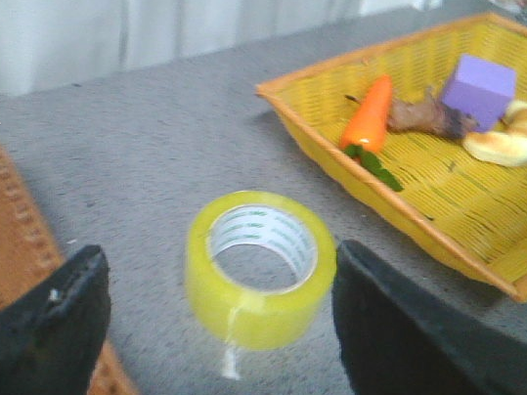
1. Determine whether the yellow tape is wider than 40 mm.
yes
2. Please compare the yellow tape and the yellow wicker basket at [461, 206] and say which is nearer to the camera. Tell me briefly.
Looks like the yellow tape.
